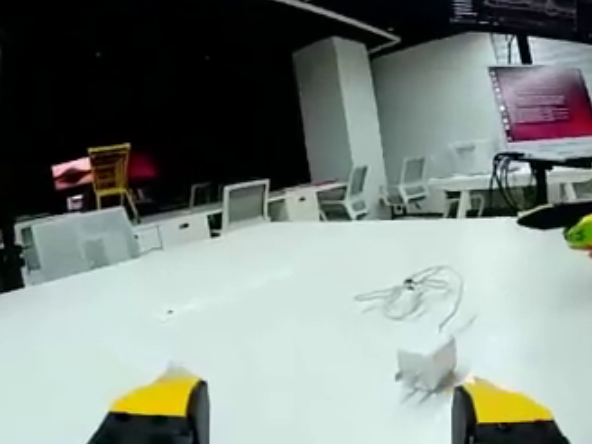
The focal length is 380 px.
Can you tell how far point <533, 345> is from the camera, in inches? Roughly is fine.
11 in
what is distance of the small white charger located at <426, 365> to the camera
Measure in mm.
253 mm
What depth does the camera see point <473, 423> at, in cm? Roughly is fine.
8 cm
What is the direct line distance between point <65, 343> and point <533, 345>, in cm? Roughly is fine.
58 cm
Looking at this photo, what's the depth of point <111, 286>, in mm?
786 mm
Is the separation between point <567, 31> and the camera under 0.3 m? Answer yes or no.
No
